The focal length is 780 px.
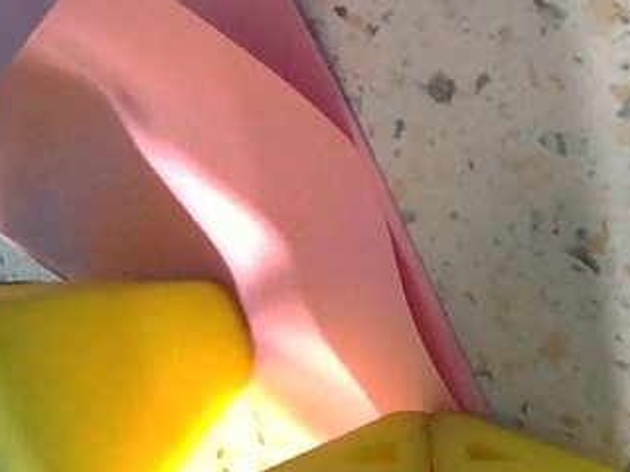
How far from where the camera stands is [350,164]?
95 mm

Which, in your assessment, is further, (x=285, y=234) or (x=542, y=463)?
(x=285, y=234)

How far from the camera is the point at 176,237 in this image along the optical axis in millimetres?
118

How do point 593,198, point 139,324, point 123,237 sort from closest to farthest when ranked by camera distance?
point 593,198 → point 139,324 → point 123,237

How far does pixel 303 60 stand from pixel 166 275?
0.143 ft

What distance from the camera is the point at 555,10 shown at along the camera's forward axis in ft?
0.242

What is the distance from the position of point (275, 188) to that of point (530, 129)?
36 mm

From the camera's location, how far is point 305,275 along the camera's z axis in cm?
10.2

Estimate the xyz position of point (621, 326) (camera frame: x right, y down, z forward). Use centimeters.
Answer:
(3.1, 0.9, 7.6)

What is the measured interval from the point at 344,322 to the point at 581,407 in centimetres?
3.2

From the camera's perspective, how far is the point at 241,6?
0.336ft

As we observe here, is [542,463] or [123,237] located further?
[123,237]

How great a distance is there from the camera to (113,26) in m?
0.118

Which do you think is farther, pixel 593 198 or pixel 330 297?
pixel 330 297

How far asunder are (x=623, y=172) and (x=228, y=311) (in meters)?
0.059

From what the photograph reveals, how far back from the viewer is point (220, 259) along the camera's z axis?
0.368ft

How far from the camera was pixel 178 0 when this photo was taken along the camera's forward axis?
11.1cm

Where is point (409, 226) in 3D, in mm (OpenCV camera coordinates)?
(11, -1, 92)

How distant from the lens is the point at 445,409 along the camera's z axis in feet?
0.301

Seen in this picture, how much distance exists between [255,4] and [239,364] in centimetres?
4.8

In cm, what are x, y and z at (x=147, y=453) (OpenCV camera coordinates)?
(-1.9, 2.5, 9.6)

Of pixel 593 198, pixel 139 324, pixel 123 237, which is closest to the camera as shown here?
pixel 593 198
